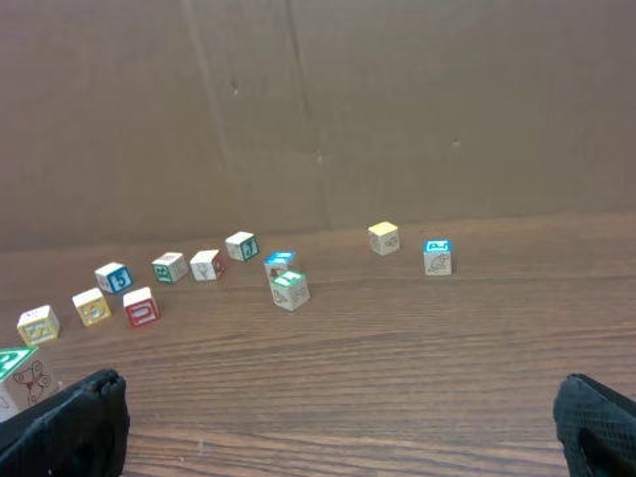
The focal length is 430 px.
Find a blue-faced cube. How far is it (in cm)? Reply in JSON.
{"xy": [436, 247], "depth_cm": 49.1}
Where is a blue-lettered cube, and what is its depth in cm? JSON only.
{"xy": [280, 263], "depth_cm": 51.4}
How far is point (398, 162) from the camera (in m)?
0.597
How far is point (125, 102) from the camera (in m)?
0.645
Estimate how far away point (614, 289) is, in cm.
41.8
